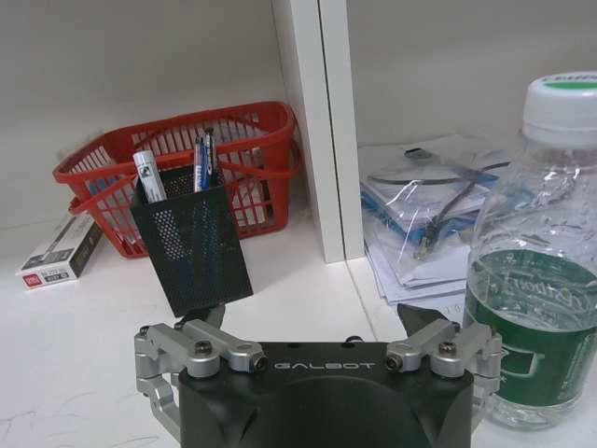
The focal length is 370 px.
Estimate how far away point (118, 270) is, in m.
0.404
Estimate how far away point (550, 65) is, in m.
0.518
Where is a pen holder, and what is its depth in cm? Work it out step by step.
Location: (193, 246)
Opposite edges: (147, 250), (234, 226)
Span in the image = √((234 − 147)² + (250 − 226)²) = 90 px
True span ≈ 7.0 cm
Distance = focal length × true span / span in the image = 370 × 7.0 / 90 = 28.8 cm
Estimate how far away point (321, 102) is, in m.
0.278
